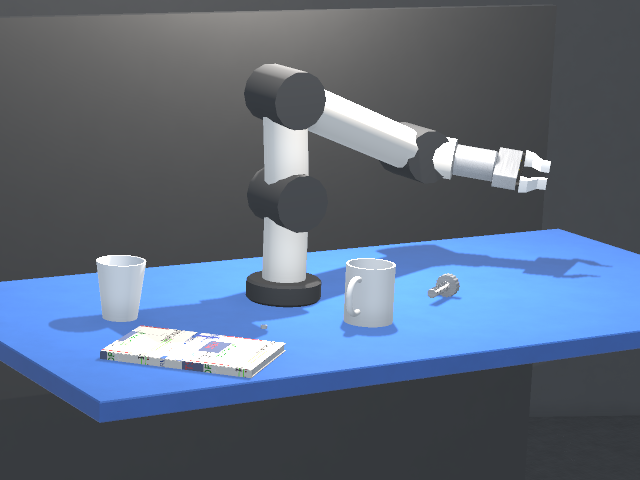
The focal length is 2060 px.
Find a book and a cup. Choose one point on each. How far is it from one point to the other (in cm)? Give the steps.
Book: at (194, 351), depth ≈ 298.1 cm
Cup: at (120, 286), depth ≈ 315.4 cm
Difference across the image ≈ 15.4 cm
Depth difference = 315.4 - 298.1 = 17.3 cm
Distance = sqrt(difference across the image^2 + depth difference^2) = sqrt(15.4^2 + 17.3^2) = 23.2 cm
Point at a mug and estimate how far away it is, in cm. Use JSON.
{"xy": [369, 292], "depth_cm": 319.6}
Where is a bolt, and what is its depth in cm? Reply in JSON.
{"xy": [445, 286], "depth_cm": 339.7}
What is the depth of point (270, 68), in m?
3.286
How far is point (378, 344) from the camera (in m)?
3.110
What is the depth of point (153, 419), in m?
3.682
